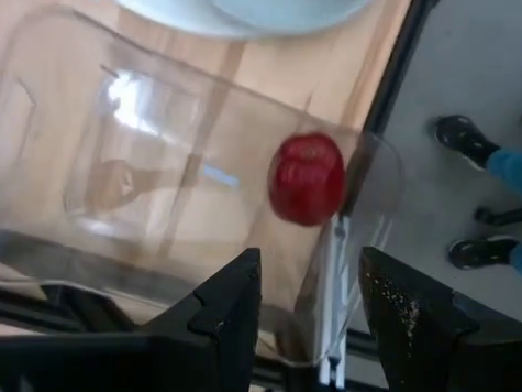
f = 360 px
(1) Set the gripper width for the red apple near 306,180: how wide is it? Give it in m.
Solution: 0.059
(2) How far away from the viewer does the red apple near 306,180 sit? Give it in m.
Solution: 0.265
